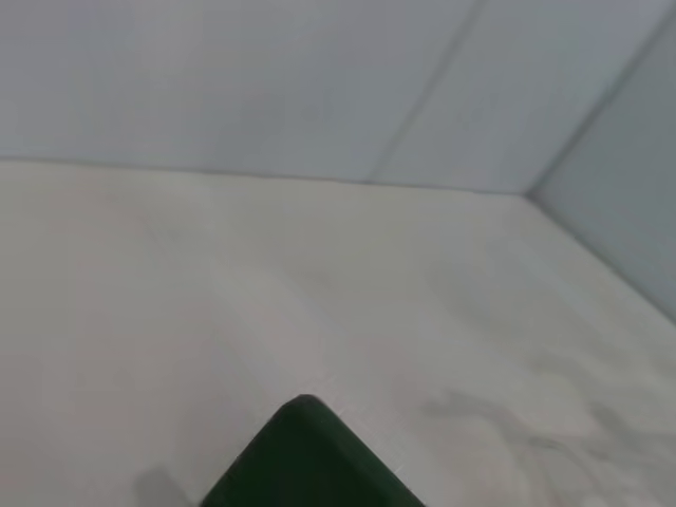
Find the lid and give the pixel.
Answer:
(306, 454)

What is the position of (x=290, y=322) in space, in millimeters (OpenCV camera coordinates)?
(-25, 42, 404)

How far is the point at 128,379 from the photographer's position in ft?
0.999

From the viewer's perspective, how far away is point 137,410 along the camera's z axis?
0.964ft

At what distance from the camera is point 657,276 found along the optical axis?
0.786 meters

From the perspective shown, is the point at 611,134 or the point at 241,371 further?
the point at 611,134

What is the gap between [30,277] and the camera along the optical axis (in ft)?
1.056

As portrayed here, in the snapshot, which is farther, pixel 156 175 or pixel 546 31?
pixel 546 31

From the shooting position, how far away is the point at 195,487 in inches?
10.97

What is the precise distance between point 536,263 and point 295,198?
1.050 feet

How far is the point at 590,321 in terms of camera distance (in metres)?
0.668

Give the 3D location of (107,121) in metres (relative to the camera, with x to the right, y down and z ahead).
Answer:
(-0.141, -0.085, 0.408)

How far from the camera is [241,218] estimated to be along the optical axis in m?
0.472

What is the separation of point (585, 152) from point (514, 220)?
13.3cm

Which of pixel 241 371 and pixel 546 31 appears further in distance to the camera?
pixel 546 31

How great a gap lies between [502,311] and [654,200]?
0.325m

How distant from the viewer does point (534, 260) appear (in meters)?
0.726

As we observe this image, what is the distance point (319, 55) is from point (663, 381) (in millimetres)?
465
